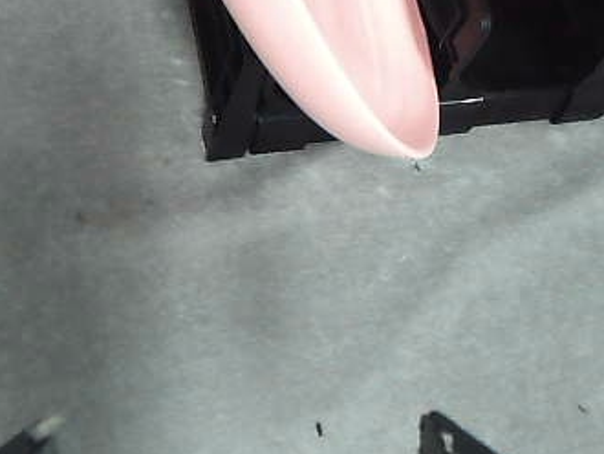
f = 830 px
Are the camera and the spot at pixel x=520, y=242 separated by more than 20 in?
No
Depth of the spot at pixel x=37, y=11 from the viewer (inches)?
Its depth is about 14 in.
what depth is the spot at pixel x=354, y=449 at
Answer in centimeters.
Looks like 32 cm.
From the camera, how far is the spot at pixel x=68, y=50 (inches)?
The spot at pixel x=68, y=50 sits about 13 in away.
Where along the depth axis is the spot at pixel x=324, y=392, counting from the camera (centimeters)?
Close to 32 cm.
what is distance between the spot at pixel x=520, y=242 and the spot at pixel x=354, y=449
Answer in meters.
Around 0.12 m.
